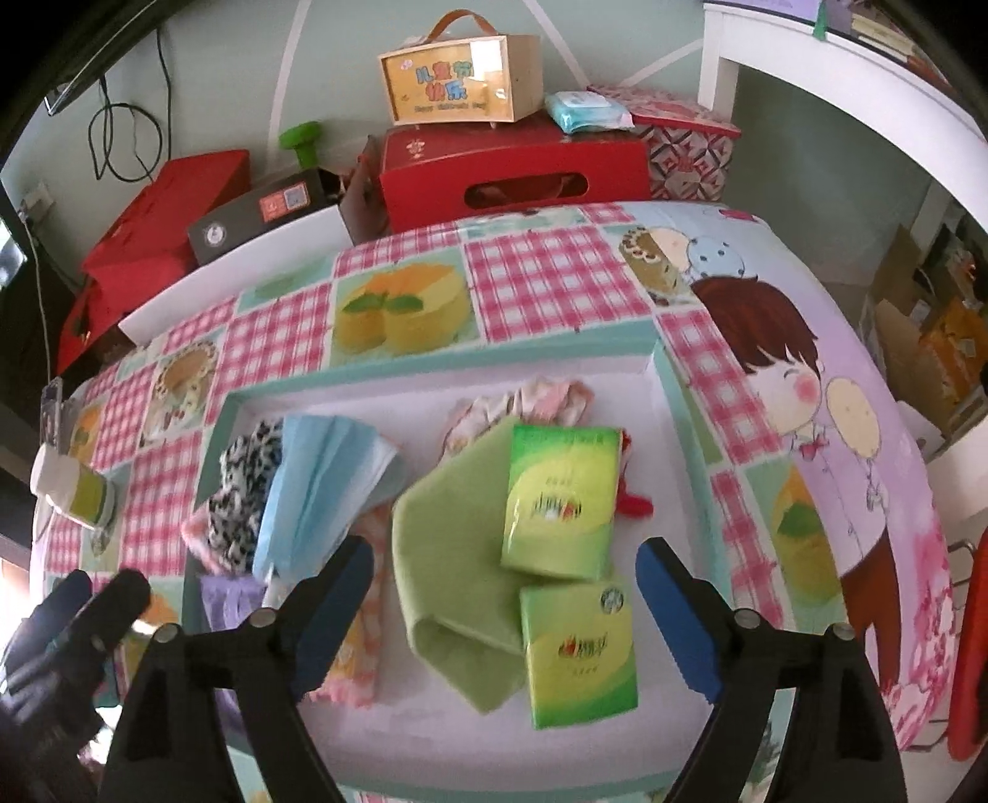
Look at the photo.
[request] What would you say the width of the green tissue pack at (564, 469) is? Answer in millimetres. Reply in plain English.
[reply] Somewhere near 45 mm.
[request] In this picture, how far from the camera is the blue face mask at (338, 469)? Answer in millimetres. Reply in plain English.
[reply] Maybe 167 mm.
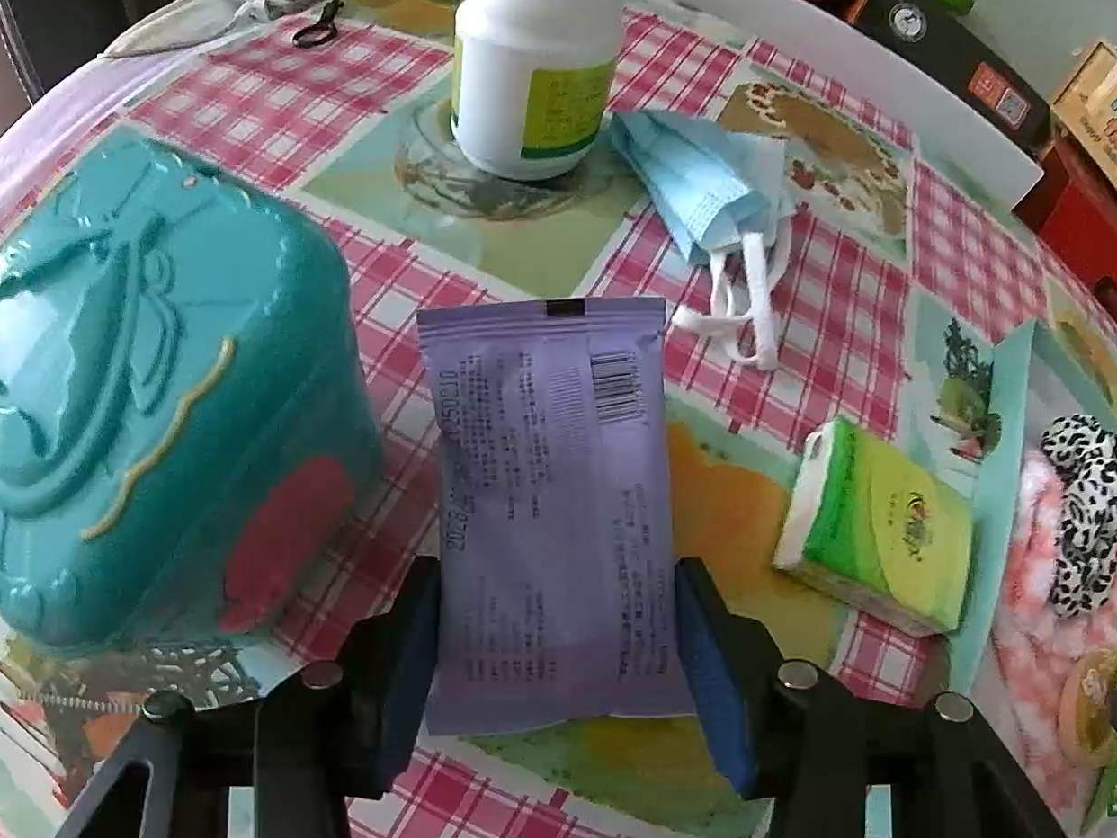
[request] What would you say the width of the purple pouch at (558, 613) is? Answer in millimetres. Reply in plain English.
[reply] Somewhere near 50 mm.
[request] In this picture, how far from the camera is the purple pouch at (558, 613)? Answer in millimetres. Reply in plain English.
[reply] Maybe 111 mm.
